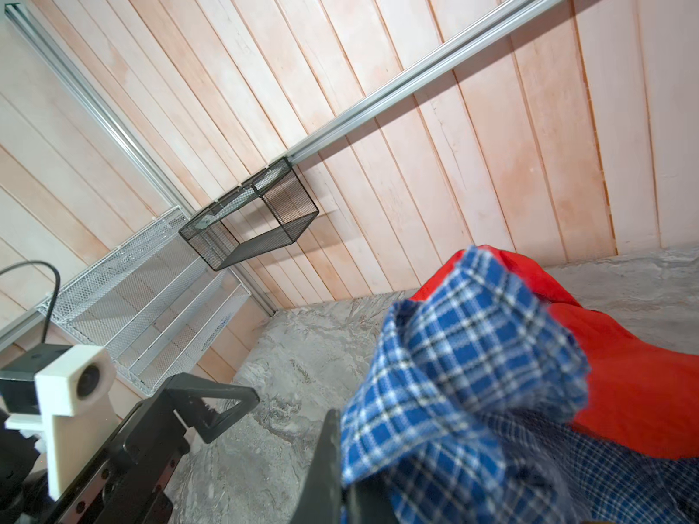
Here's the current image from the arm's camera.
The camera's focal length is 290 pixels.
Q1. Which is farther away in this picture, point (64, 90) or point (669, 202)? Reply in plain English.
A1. Point (64, 90).

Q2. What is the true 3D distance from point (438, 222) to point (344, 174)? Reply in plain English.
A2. Close to 8.5 in.

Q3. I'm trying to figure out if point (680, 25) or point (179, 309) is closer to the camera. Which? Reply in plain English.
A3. Closer: point (680, 25)

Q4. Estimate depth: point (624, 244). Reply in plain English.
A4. About 18.7 in.

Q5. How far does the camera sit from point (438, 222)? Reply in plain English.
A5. Depth: 23.1 in.

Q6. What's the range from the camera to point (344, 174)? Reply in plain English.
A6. Somewhere near 24.1 in.

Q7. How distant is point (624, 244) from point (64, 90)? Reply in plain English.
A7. They're about 48.7 in apart.

